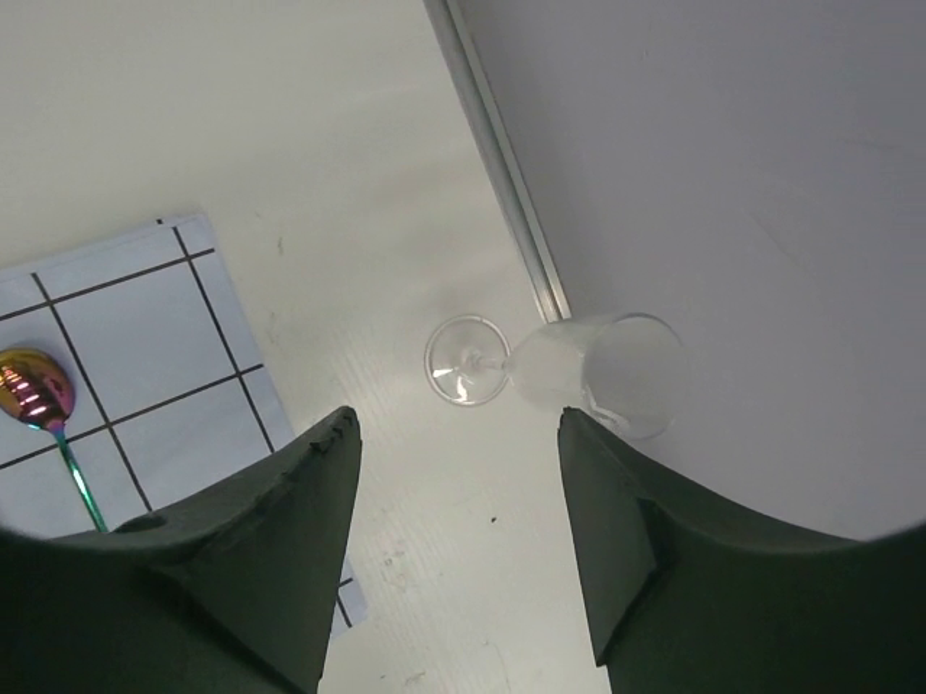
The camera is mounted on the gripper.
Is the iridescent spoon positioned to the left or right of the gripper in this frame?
left
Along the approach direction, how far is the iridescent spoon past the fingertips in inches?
4.1
